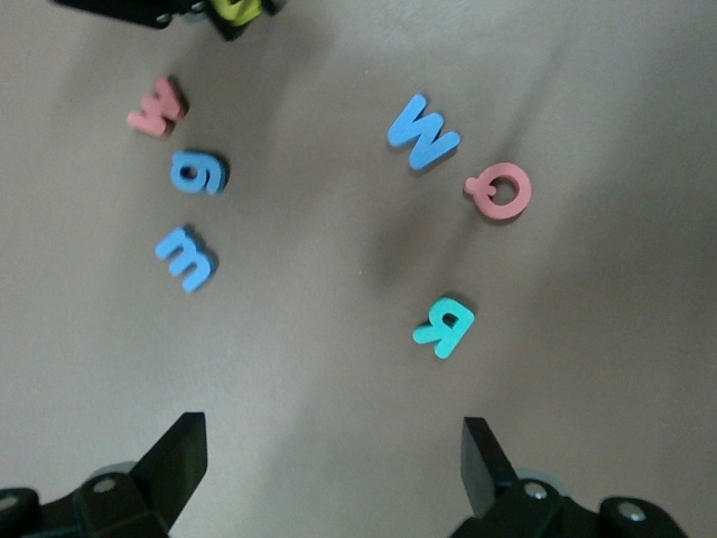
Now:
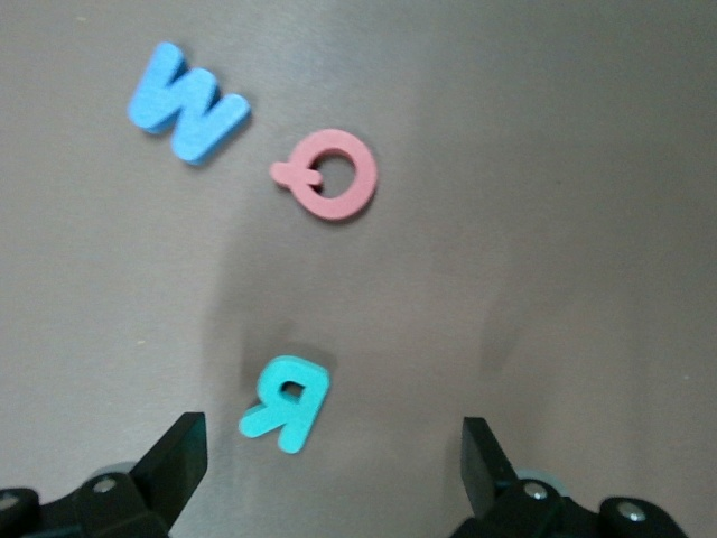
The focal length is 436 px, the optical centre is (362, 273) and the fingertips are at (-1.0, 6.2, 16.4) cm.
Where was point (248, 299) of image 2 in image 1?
[429, 258]
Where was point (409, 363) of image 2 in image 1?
[524, 319]
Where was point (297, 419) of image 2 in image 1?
[449, 338]
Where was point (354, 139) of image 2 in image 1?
[522, 172]
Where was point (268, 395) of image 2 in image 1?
[434, 319]
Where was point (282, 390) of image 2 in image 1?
[443, 318]
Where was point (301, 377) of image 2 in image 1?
[457, 312]
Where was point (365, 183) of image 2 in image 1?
[522, 200]
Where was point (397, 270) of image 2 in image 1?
[528, 258]
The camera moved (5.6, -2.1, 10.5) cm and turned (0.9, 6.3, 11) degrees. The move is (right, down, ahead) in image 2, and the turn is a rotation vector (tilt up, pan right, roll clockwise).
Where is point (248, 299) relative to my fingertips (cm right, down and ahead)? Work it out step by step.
In image 1: (429, 258)
Lens distortion: small
Without the rotation = (429, 258) rotated by (-0.9, -6.3, -11) degrees = (377, 257)
Parallax in x = 377 - 248 = 129 px
Pixels from centre = 377 - 362 = 15 px
Depth = (focal length · move right - pixels from centre · move ahead) / parallax = (436 · 5.6 - 15 · 10.5) / 129 = (2441.6 - 157.5) / 129 = 2284.1 / 129 = 17.7 cm
Right of the camera = (x - centre x) · depth / focal length = (248 - 362) · 17.7 / 436 = -4.6 cm
Down from the camera = (y - centre y) · depth / focal length = (299 - 273) · 17.7 / 436 = 1.1 cm
From the fingertips = (right, down, depth) - fingertips = (-4.6, 1.1, 17.7) - (-1.0, 6.2, 16.4) = (-3.6, -5.1, 1.3) cm
Would the fingertips close on that exact spot? no
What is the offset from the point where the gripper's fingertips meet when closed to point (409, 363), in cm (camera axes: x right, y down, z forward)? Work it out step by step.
In image 1: (524, 319)
Lens distortion: small
Without the rotation = (524, 319) rotated by (-0.9, -6.3, -11) degrees = (478, 298)
Parallax in x = 478 - 409 = 69 px
Pixels from centre = 478 - 362 = 116 px
Depth = (focal length · move right - pixels from centre · move ahead) / parallax = (436 · 5.6 - 116 · 10.5) / 69 = (2441.6 - 1218) / 69 = 1223.6 / 69 = 17.7 cm
Right of the camera = (x - centre x) · depth / focal length = (409 - 362) · 17.7 / 436 = 1.9 cm
Down from the camera = (y - centre y) · depth / focal length = (363 - 273) · 17.7 / 436 = 3.7 cm
From the fingertips = (right, down, depth) - fingertips = (1.9, 3.7, 17.7) - (-1.0, 6.2, 16.4) = (2.9, -2.5, 1.3) cm
Would the fingertips close on that exact spot? no
